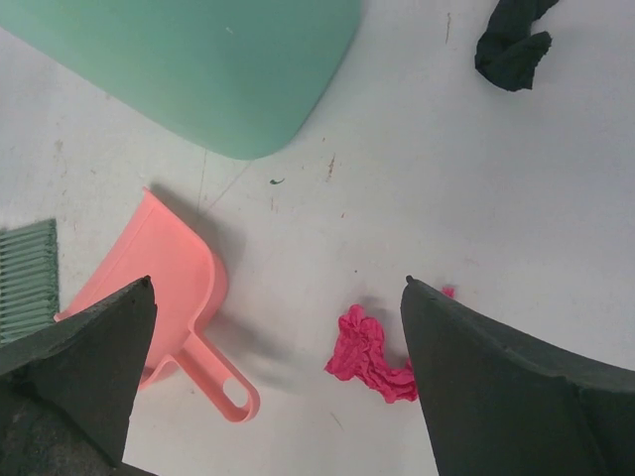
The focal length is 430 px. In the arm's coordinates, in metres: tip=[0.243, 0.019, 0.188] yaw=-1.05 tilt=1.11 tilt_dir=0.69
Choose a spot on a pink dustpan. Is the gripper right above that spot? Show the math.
Pink dustpan: at (160, 250)
Spot straight below the gripper: (350, 304)
Gap right in the picture ≈ -0.165 m
Gap up in the picture ≈ 0.048 m
Picture right, in the arm's axes = (cos(yaw), sin(yaw)) = (cos(-1.05), sin(-1.05)) = (0.498, -0.867)
Picture up, in the arm's axes = (-sin(yaw), cos(yaw)) = (0.867, 0.498)
Move = gap right * picture right + gap up * picture up = -0.165 * (0.498, -0.867) + 0.048 * (0.867, 0.498) = (-0.041, 0.167) m
Goal = tip + move = (0.243, 0.019) + (-0.041, 0.167) = (0.202, 0.186) m
Length of the move = sqrt((-0.041)^2 + 0.167^2) = 0.172 m
Lined up (within 0.02 m)? 0.172 >= 0.02, so no
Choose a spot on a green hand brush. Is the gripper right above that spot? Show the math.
Green hand brush: at (5, 297)
Spot straight below the gripper: (350, 304)
Gap right in the picture ≈ -0.338 m
Gap up in the picture ≈ 0.008 m
Picture right, in the arm's axes = (cos(yaw), sin(yaw)) = (cos(-1.05), sin(-1.05)) = (0.498, -0.867)
Picture up, in the arm's axes = (-sin(yaw), cos(yaw)) = (0.867, 0.498)
Move = gap right * picture right + gap up * picture up = -0.338 * (0.498, -0.867) + 0.008 * (0.867, 0.498) = (-0.161, 0.297) m
Goal = tip + move = (0.243, 0.019) + (-0.161, 0.297) = (0.082, 0.316) m
Length of the move = sqrt((-0.161)^2 + 0.297^2) = 0.338 m
Lined up (within 0.02 m)? 0.338 >= 0.02, so no
